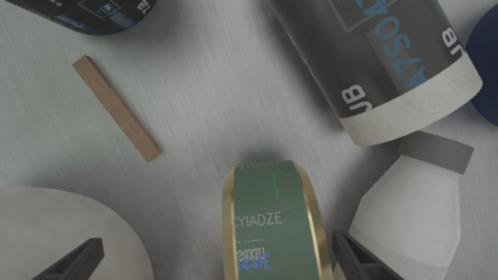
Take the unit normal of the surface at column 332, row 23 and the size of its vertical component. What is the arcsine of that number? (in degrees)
51 deg
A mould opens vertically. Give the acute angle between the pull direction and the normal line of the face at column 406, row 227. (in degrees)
27 deg
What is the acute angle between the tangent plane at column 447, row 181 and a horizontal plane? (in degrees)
22 deg
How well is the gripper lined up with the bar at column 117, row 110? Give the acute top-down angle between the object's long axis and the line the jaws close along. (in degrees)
55 deg
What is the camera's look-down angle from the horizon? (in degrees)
84 deg
